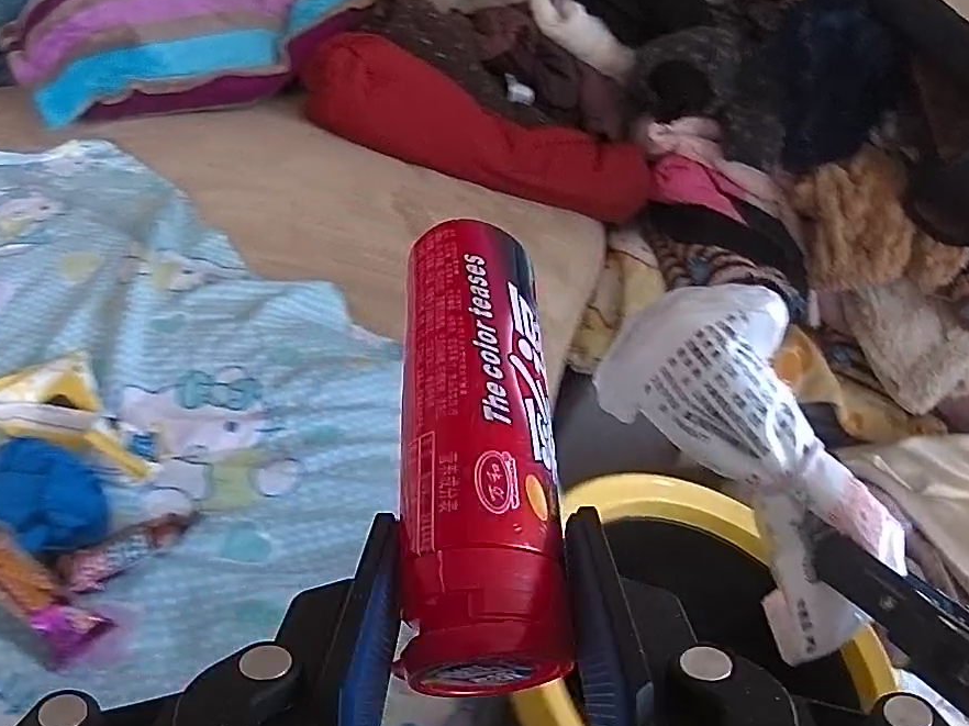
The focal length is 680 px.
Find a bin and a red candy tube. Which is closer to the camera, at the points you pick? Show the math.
Bin: pixel (655, 498), depth ~ 41.5 cm
Red candy tube: pixel (474, 470), depth ~ 10.9 cm
Compare the depths: 10.9 < 41.5
Closer to the camera: red candy tube
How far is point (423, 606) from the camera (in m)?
0.10
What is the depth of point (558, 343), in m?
0.68
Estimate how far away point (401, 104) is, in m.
0.82
